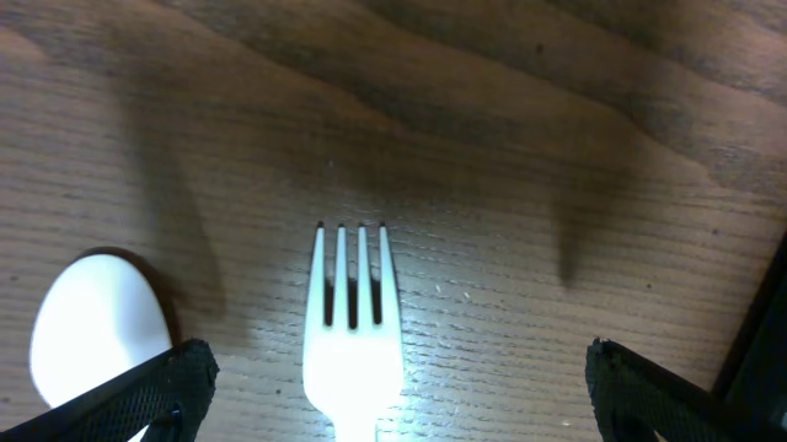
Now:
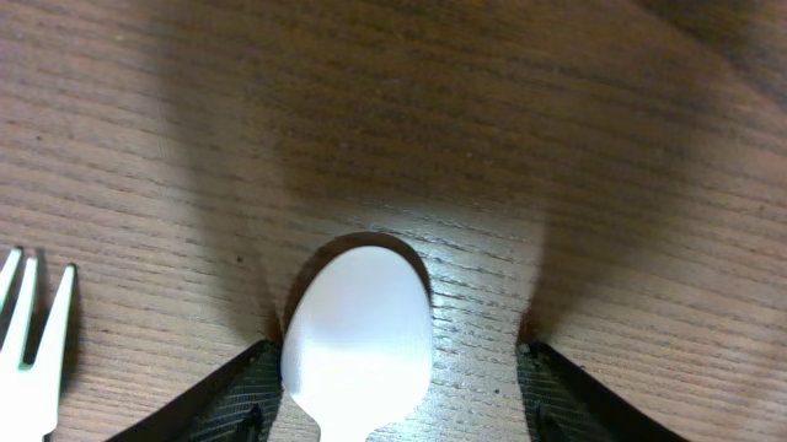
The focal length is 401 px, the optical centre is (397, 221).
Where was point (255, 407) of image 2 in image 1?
on the gripper
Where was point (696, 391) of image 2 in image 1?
[455, 375]
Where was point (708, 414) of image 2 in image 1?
[476, 398]
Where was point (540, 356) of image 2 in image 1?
on the gripper
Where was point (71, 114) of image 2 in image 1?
out of view
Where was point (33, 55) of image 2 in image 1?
out of view
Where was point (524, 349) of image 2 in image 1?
on the gripper
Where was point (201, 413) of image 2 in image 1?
on the gripper
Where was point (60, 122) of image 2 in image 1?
out of view
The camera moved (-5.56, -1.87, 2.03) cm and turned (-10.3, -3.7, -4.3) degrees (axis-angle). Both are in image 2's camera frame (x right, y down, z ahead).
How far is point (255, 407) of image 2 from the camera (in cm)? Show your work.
Match in image 1: it moves with the camera, so can't triangulate
Depth: about 8.2 cm
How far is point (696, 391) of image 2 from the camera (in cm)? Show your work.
Match in image 1: (455, 375)
Lens distortion: small
Corrected for the turn = (455, 375) rotated by (10.3, 3.7, 4.3) degrees = (469, 303)
Shift in x = 469 - 696 = -227 px
Pixels from centre = 469 - 397 = 72 px
Depth = (focal length * move right - pixels from centre * move ahead) / shift = (401 * (-5.56) - 72 * 2.03) / (-227) = (-2229.56 - 146.16) / (-227) = -2375.72 / (-227) = 10.5 cm
